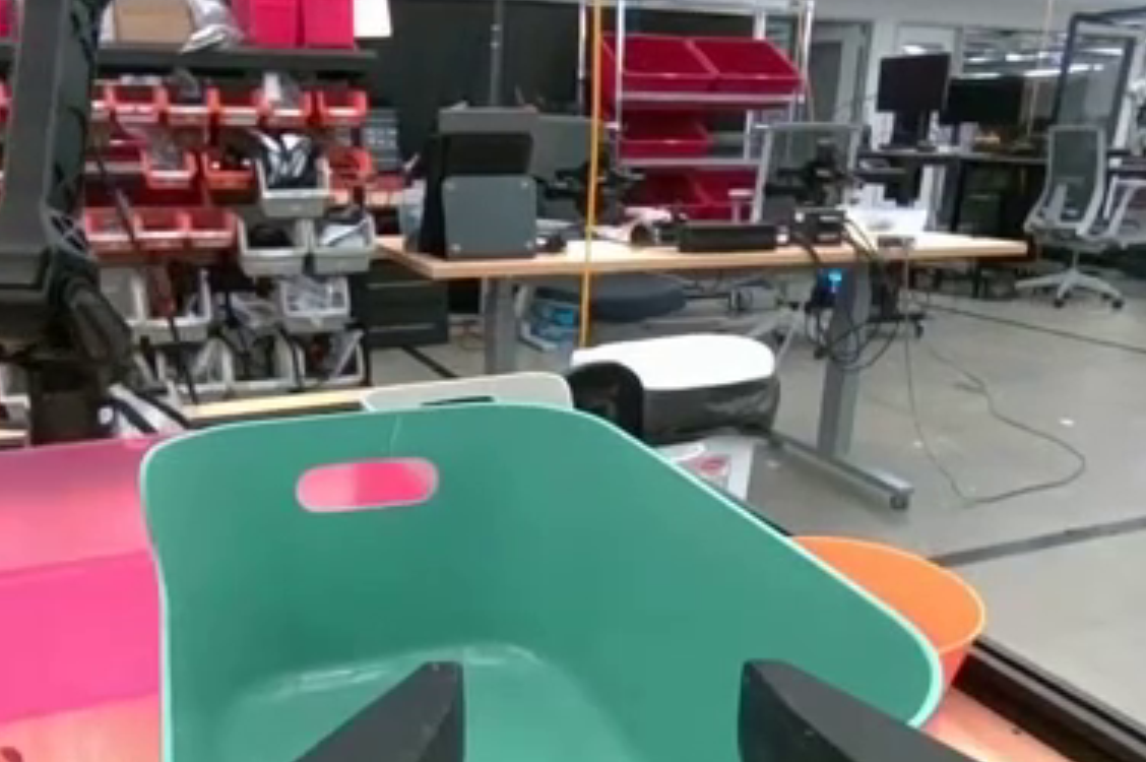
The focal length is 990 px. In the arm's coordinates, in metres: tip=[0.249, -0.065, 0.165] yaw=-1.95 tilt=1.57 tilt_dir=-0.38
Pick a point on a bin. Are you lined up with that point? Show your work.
Bin: pixel (531, 662)
Where the gripper would land if it went straight down: below the picture
Error right in the picture ≈ 0.001 m
Error up in the picture ≈ 0.301 m
Picture right, in the arm's axes = (cos(yaw), sin(yaw)) = (cos(-1.95), sin(-1.95)) = (-0.370, -0.929)
Picture up, in the arm's axes = (-sin(yaw), cos(yaw)) = (0.929, -0.370)
Move = error right × picture right + error up × picture up = 0.001 × (-0.370, -0.929) + 0.301 × (0.929, -0.370) = (0.279, -0.112) m
Target = tip + move = (0.249, -0.065) + (0.279, -0.112) = (0.528, -0.177) m
Distance to move = √(0.279² + (-0.112)²) = 0.301 m
Lined up (within 0.02 m)? 0.301 ≥ 0.02, so no
